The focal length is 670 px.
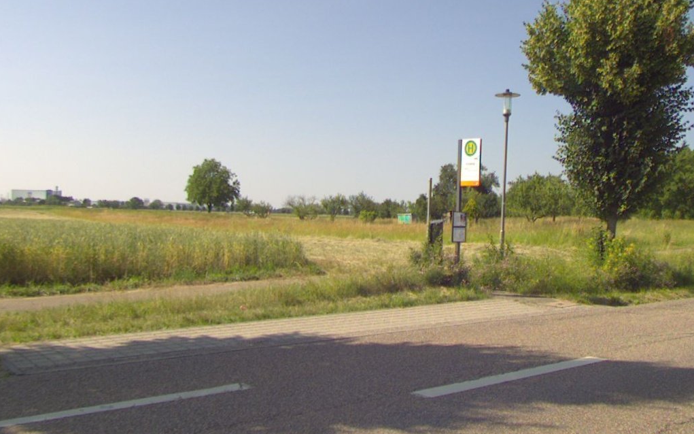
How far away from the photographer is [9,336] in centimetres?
887

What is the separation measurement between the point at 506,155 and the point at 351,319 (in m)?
7.98

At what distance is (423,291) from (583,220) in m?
19.6

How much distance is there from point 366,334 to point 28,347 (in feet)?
14.5

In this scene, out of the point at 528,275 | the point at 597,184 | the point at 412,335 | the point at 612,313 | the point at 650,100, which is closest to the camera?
the point at 412,335

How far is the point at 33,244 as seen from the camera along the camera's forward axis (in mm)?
14516

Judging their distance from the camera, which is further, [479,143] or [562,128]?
[562,128]

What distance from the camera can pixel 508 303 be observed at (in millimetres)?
13641

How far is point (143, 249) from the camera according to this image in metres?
16.5

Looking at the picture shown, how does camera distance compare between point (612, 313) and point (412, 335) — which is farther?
point (612, 313)

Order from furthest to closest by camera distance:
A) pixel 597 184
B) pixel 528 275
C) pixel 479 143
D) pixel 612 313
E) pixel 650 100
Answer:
pixel 597 184
pixel 650 100
pixel 528 275
pixel 479 143
pixel 612 313

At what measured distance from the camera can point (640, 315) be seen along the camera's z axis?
40.2 ft

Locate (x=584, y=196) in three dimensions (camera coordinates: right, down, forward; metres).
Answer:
(6.79, -0.54, 19.23)

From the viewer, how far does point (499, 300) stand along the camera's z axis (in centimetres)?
1409

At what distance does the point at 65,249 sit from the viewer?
50.9 ft

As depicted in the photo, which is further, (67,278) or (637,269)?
(637,269)

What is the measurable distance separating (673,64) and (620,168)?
2.85 meters

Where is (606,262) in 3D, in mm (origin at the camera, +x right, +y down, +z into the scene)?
(7179, 1229, 18519)

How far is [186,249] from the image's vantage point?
1719 cm

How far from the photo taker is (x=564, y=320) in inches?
453

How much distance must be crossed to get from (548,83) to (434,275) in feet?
22.0

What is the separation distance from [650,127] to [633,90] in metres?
1.22

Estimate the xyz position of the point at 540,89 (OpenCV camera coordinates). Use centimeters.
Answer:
(518, -328, 1804)
